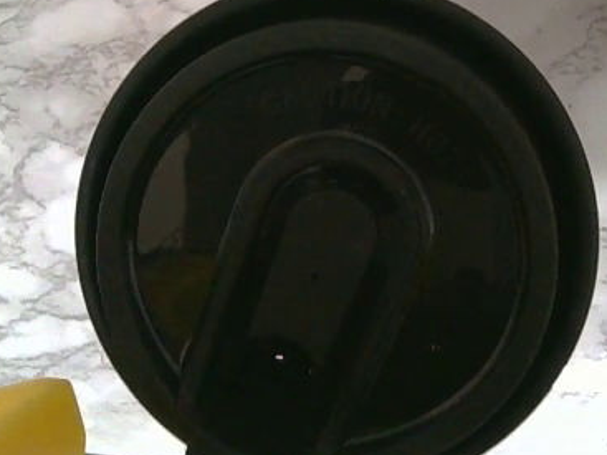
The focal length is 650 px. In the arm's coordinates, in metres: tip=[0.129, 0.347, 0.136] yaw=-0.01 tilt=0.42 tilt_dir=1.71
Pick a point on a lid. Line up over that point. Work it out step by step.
Lid: pixel (338, 214)
Spot straight below the gripper: (383, 395)
Gap right in the picture ≈ -0.006 m
Gap up in the picture ≈ 0.029 m
Picture right, in the arm's axes = (cos(yaw), sin(yaw)) = (cos(-0.01), sin(-0.01)) = (1.000, -0.010)
Picture up, in the arm's axes = (-sin(yaw), cos(yaw)) = (0.010, 1.000)
Move = gap right · picture right + gap up · picture up = -0.006 · (1.000, -0.010) + 0.029 · (0.010, 1.000) = (-0.006, 0.029) m
New position = tip + move = (0.129, 0.347) + (-0.006, 0.029) = (0.123, 0.376) m
Distance to move = √((-0.006)² + 0.029²) = 0.030 m
Lined up before the move (within 0.02 m)? 0.030 ≥ 0.02, so no
